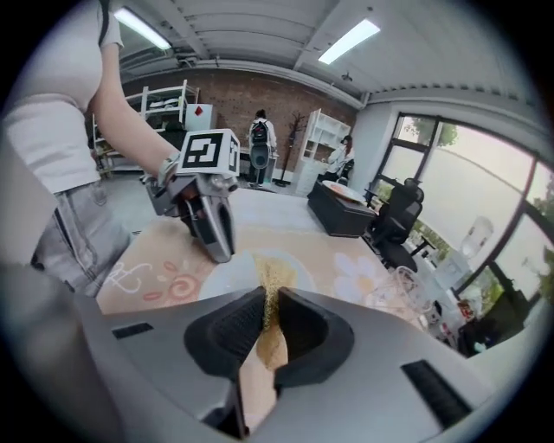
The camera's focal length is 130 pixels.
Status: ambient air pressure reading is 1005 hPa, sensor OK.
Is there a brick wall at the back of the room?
Yes, there is a brick wall at the back of the room.

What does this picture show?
A gripper holds a yellowish-tan item over a plate on a table with a patterned covering, with another gripper beside it and people in the workspace behind.

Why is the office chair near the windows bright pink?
The office chair near the windows is black, not bright pink.

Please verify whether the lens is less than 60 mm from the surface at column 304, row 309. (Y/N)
N

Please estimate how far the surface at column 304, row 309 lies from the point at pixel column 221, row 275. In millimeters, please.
155

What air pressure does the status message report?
The status message reports an air pressure of 1005 hPa.

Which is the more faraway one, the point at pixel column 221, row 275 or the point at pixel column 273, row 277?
point at pixel column 221, row 275

